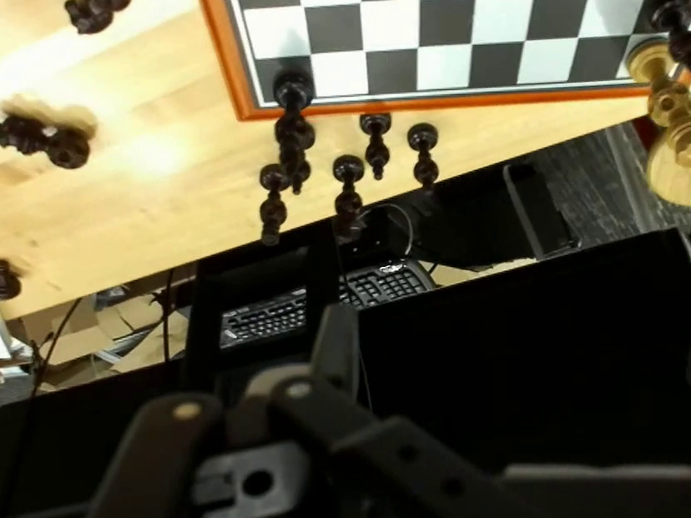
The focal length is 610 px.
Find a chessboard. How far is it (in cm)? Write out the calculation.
Position in the image: (415, 33)
Edges: (214, 39), (646, 39)
Size in pixels = 646 − 214 = 432 px
Actual size ≈ 31.6 cm
Distance from the camera = focal length × actual size ÷ size in pixels = 610 × 31.6 ÷ 432 = 44.6 cm
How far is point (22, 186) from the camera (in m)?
0.563
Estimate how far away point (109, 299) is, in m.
2.430
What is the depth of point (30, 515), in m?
1.055
